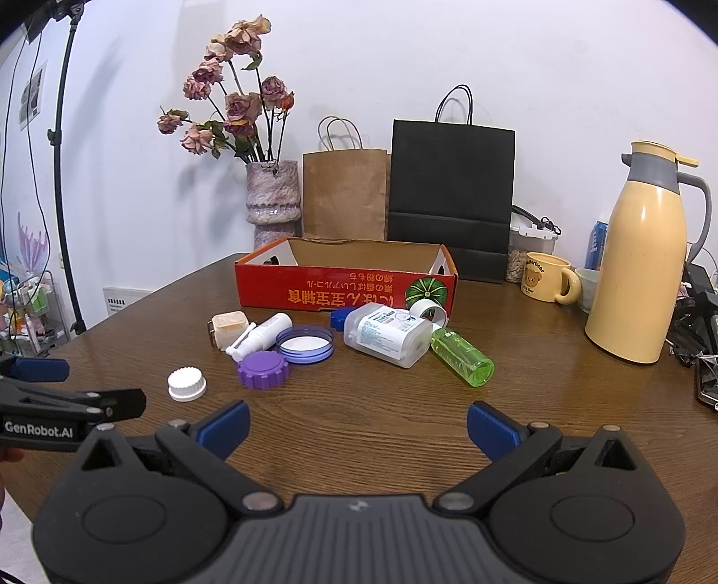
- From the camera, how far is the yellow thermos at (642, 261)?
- 32.4 cm
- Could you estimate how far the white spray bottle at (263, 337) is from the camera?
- 37.6 cm
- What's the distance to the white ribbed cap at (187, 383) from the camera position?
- 29.7 cm
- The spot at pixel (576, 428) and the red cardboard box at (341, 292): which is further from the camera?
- The red cardboard box at (341, 292)
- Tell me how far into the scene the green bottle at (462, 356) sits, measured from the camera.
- 33.7 cm
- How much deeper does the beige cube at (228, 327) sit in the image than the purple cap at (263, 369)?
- 5.7 cm
